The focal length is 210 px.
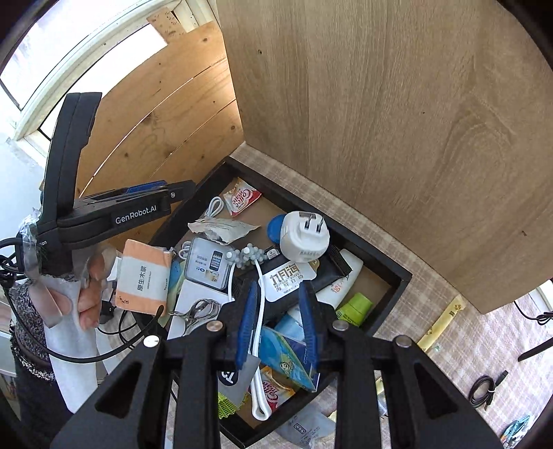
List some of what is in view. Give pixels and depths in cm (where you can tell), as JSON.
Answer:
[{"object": "black packet", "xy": [294, 276], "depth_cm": 25.8}, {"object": "tray", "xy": [380, 256], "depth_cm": 23.2}, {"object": "green bottle", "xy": [356, 307], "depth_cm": 23.3}, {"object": "orange tissue pack", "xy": [142, 276], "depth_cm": 27.0}, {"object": "black cable", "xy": [484, 390]}, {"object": "yellow sachet strip", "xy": [442, 318], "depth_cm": 21.0}]

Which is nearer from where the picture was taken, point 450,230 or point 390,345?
point 390,345

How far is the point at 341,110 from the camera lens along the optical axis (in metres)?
0.21

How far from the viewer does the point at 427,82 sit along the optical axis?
0.11 metres

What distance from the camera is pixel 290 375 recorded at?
0.21m

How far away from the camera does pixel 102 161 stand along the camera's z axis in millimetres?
264

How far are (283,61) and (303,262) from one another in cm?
25.5

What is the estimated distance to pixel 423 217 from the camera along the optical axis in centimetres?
21.4

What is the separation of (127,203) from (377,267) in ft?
0.88

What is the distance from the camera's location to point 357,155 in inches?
9.35

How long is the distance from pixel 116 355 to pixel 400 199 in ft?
1.96

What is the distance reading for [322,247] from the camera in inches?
8.95

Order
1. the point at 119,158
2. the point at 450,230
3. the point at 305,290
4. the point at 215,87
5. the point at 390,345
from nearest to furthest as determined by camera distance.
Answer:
the point at 390,345 < the point at 305,290 < the point at 450,230 < the point at 119,158 < the point at 215,87

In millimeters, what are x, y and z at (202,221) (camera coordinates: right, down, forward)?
(-115, -13, 313)

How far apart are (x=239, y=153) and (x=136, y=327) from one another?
0.42m

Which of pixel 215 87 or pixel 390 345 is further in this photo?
pixel 215 87

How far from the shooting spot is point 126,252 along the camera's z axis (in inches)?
10.30

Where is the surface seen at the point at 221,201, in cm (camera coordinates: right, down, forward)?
(-9.7, -5.0, 36.0)
